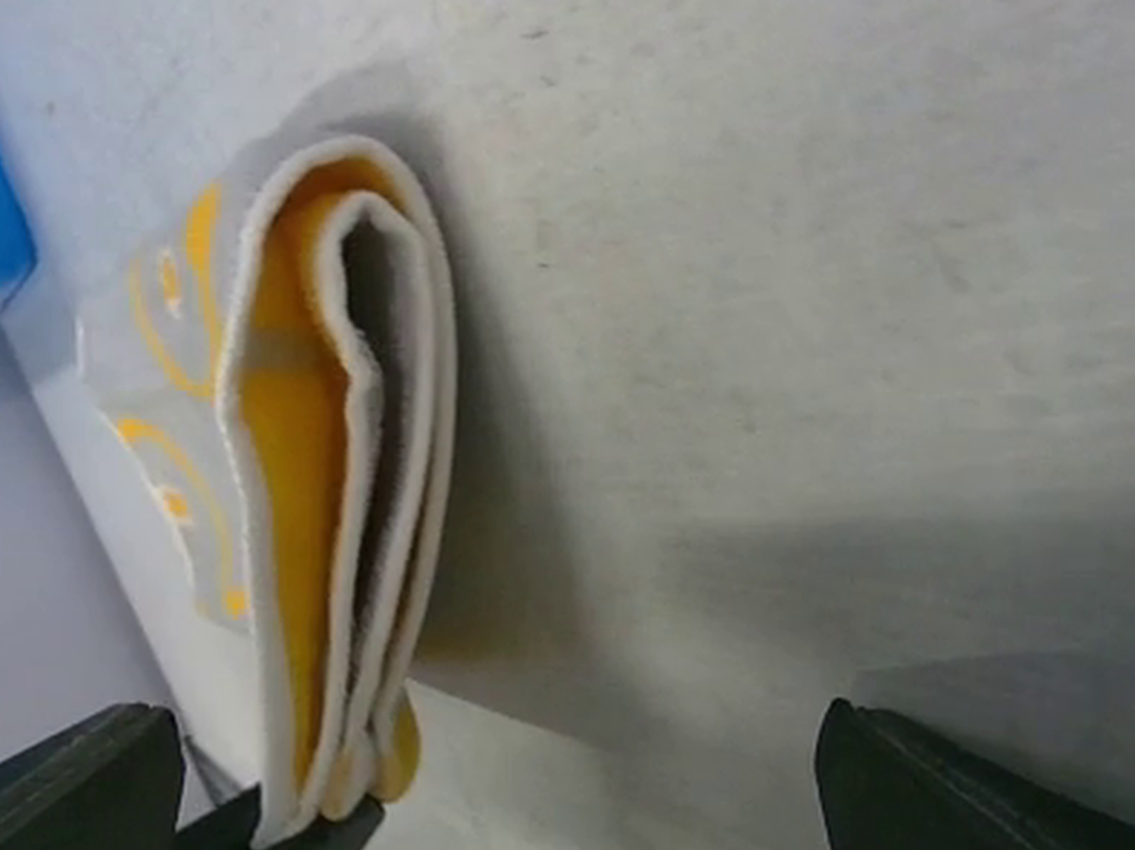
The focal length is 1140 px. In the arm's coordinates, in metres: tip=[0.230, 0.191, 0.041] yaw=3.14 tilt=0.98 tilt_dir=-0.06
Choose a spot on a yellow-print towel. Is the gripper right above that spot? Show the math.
Yellow-print towel: at (274, 366)
Going straight down, the gripper lands at: (708, 589)
Error right in the picture ≈ -0.067 m
Error up in the picture ≈ 0.012 m
Picture right, in the arm's axes = (cos(yaw), sin(yaw)) = (cos(3.14), sin(3.14)) = (-1.000, 0.002)
Picture up, in the arm's axes = (-sin(yaw), cos(yaw)) = (-0.002, -1.000)
Move = error right · picture right + error up · picture up = -0.067 · (-1.000, 0.002) + 0.012 · (-0.002, -1.000) = (0.067, -0.012) m
Goal = tip + move = (0.230, 0.191) + (0.067, -0.012) = (0.297, 0.179) m
Distance to move = √(0.067² + (-0.012)²) = 0.068 m
Lined up (within 0.02 m)? 0.068 ≥ 0.02, so no
